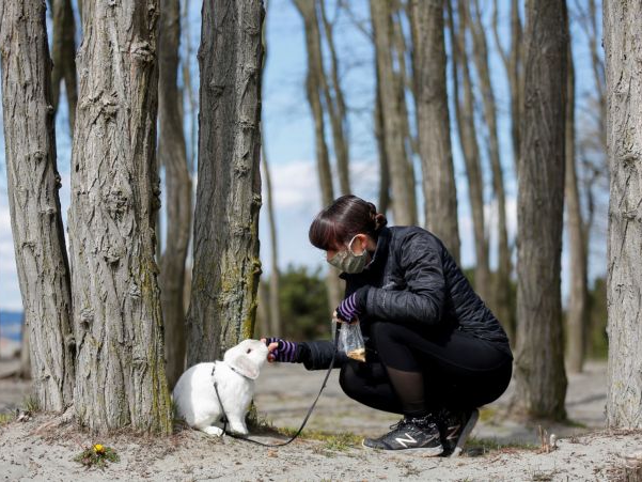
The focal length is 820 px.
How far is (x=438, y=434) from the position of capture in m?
4.80

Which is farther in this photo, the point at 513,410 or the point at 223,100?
the point at 513,410

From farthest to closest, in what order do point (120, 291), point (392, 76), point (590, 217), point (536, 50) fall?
1. point (590, 217)
2. point (392, 76)
3. point (536, 50)
4. point (120, 291)

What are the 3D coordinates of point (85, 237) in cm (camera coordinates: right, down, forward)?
(-127, -2, 443)

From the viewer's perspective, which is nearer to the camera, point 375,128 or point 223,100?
point 223,100

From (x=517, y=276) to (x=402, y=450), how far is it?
430 centimetres

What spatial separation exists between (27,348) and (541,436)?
855 cm

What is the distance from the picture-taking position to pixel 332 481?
4250mm

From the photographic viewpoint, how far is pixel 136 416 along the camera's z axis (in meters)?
4.43

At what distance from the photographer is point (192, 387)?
15.5 feet

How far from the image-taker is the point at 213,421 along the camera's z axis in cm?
476

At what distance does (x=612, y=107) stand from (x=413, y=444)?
2.37 meters

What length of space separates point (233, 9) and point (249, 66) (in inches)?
15.4

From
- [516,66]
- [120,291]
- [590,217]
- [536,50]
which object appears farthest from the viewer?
[590,217]

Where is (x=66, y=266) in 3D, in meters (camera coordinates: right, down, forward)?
(-1.54, 0.16, 4.95)

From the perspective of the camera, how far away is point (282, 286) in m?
23.5

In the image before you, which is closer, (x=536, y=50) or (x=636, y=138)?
(x=636, y=138)

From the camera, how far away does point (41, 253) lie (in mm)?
4856

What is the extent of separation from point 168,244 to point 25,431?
14.5 ft

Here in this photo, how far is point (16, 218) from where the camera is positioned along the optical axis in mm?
4879

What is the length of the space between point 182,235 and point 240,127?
390cm

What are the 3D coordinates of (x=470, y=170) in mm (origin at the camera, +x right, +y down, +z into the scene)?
(3109, -1466, 17022)

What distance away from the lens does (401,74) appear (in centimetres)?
1625
